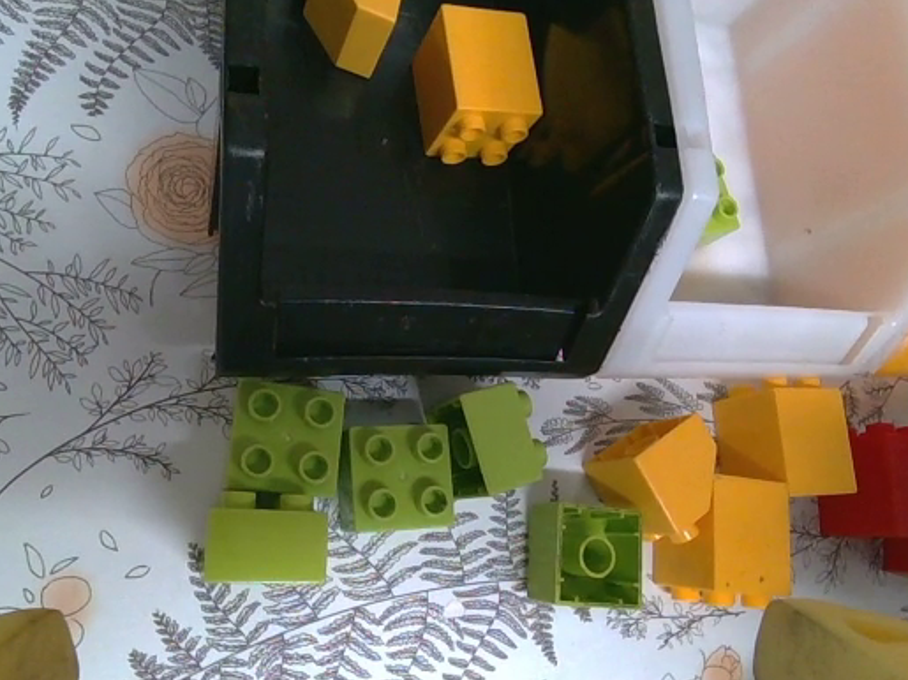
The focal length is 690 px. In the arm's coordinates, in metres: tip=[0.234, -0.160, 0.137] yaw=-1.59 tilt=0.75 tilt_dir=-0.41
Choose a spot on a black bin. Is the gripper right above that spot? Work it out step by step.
Black bin: pixel (413, 305)
Going straight down, the gripper lands at: (275, 587)
Gap right in the image ≈ 0.030 m
Gap up in the image ≈ 0.078 m
Image right, in the arm's axes = (cos(yaw), sin(yaw)) = (cos(-1.59), sin(-1.59)) = (-0.019, -1.000)
Image up, in the arm's axes = (-sin(yaw), cos(yaw)) = (1.000, -0.019)
Move = gap right × image right + gap up × image up = 0.030 × (-0.019, -1.000) + 0.078 × (1.000, -0.019) = (0.077, -0.031) m
Target = tip + move = (0.234, -0.160) + (0.077, -0.031) = (0.311, -0.191) m
Length of the move = √(0.077² + (-0.031)²) = 0.083 m
Lined up (within 0.02 m)? 0.083 ≥ 0.02, so no
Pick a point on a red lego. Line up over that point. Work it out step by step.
Red lego: pixel (898, 499)
Going straight down, the gripper lands at: (275, 587)
Gap right in the image ≈ 0.220 m
Gap up in the image ≈ 0.025 m
Image right, in the arm's axes = (cos(yaw), sin(yaw)) = (cos(-1.59), sin(-1.59)) = (-0.019, -1.000)
Image up, in the arm's axes = (-sin(yaw), cos(yaw)) = (1.000, -0.019)
Move = gap right × image right + gap up × image up = 0.220 × (-0.019, -1.000) + 0.025 × (1.000, -0.019) = (0.021, -0.220) m
Target = tip + move = (0.234, -0.160) + (0.021, -0.220) = (0.255, -0.380) m
Length of the move = √(0.021² + (-0.220)²) = 0.221 m
Lined up before moving (within 0.02 m)? 0.221 ≥ 0.02, so no
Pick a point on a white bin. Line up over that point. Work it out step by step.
White bin: pixel (818, 138)
Going straight down, the gripper lands at: (275, 587)
Gap right in the image ≈ 0.203 m
Gap up in the image ≈ 0.167 m
Image right, in the arm's axes = (cos(yaw), sin(yaw)) = (cos(-1.59), sin(-1.59)) = (-0.019, -1.000)
Image up, in the arm's axes = (-sin(yaw), cos(yaw)) = (1.000, -0.019)
Move = gap right × image right + gap up × image up = 0.203 × (-0.019, -1.000) + 0.167 × (1.000, -0.019) = (0.163, -0.206) m
Target = tip + move = (0.234, -0.160) + (0.163, -0.206) = (0.397, -0.366) m
Length of the move = √(0.163² + (-0.206)²) = 0.263 m
Lined up before moving (within 0.02 m)? 0.263 ≥ 0.02, so no
